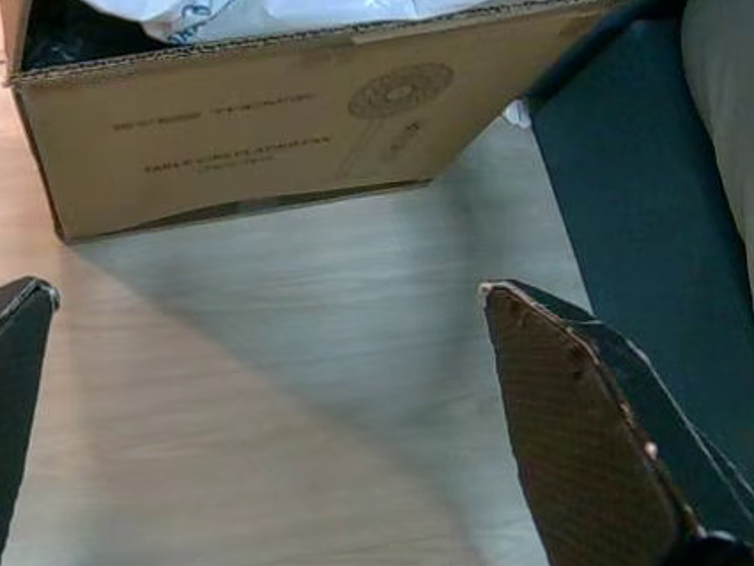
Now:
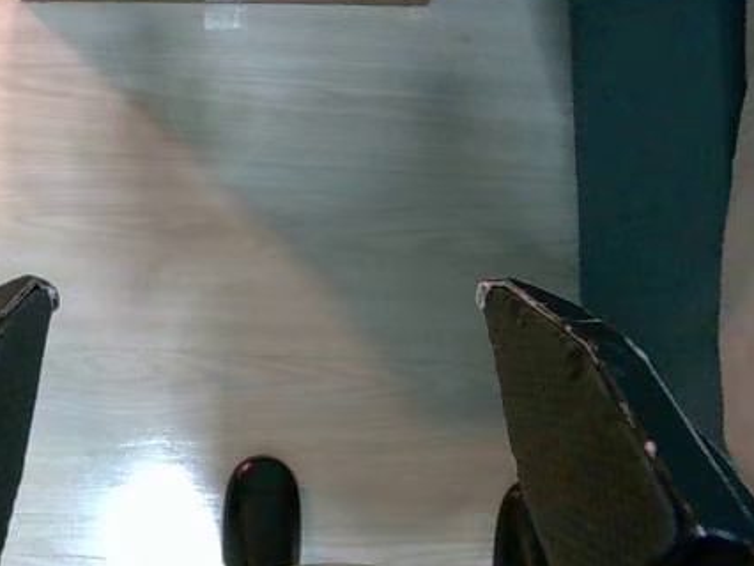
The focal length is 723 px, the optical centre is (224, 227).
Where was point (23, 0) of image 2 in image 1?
[68, 245]
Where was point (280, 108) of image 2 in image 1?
[319, 301]
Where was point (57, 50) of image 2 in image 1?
[105, 284]
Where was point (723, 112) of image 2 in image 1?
[719, 253]
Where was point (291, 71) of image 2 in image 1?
[320, 264]
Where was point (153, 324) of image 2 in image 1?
[250, 537]
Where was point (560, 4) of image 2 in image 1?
[533, 160]
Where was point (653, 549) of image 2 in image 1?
on the gripper
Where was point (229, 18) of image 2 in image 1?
[254, 226]
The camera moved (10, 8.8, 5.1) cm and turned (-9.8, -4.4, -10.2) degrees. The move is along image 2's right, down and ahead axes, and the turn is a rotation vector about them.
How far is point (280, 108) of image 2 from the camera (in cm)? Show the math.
Match in image 1: (319, 301)
Lens distortion: small
Without the rotation = (319, 301) rotated by (9.8, 4.4, 10.2) degrees = (372, 199)
Shift in x = 372 - 280 = 92 px
Pixels from centre = 372 - 224 = 148 px
Depth = (focal length * move right - pixels from centre * move ahead) / shift = (723 * 10 - 148 * 5.1) / 92 = (7230 - 754.8) / 92 = 6475.2 / 92 = 70.4 cm
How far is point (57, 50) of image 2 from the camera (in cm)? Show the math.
Match in image 1: (105, 284)
Lens distortion: small
Without the rotation = (105, 284) rotated by (9.8, 4.4, 10.2) degrees = (164, 144)
Shift in x = 164 - 57 = 107 px
Pixels from centre = 164 - 224 = -60 px
Depth = (focal length * move right - pixels from centre * move ahead) / shift = (723 * 10 - (-60) * 5.1) / 107 = (7230 - (-306)) / 107 = 7536 / 107 = 70.4 cm
